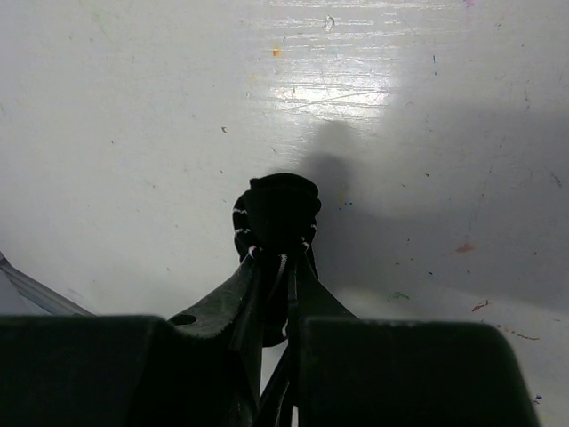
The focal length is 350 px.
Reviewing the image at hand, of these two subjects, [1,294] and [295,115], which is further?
[1,294]

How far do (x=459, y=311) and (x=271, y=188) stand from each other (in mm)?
89

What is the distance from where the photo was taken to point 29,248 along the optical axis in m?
0.421

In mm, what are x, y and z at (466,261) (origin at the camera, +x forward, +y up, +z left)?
(124, -18, -62)

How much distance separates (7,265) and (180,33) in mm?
613

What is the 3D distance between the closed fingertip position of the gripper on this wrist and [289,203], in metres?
0.037

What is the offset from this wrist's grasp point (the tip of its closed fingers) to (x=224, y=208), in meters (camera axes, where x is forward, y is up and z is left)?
(0.029, 0.020, 0.029)

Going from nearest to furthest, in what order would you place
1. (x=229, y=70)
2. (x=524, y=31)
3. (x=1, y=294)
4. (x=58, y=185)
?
(x=524, y=31) → (x=229, y=70) → (x=58, y=185) → (x=1, y=294)

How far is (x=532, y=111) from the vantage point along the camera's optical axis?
8.9cm

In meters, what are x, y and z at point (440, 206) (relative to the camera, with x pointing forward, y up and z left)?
(0.117, 0.002, -0.050)

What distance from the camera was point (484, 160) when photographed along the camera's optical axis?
10.2 cm

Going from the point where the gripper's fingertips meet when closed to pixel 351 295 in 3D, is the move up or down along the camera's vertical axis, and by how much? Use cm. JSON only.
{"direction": "down", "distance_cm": 2.1}

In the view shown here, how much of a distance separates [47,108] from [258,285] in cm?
19.9

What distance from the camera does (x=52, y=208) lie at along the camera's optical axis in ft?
0.997

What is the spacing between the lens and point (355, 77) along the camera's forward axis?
0.108m

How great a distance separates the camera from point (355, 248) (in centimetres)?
14.7

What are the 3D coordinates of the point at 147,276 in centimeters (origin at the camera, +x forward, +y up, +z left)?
(28.0, -5.2, 11.6)

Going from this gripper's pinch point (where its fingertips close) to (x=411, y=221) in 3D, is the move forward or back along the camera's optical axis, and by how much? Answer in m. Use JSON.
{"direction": "back", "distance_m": 0.023}

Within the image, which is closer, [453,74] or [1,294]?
[453,74]

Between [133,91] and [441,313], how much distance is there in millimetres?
169

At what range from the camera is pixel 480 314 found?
0.133 m

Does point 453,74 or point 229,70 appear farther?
point 229,70

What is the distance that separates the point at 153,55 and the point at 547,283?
0.170m

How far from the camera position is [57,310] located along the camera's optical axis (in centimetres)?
51.9

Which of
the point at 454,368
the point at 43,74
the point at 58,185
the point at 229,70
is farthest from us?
the point at 58,185

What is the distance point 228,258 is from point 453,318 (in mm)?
120

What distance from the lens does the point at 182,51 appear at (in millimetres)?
136
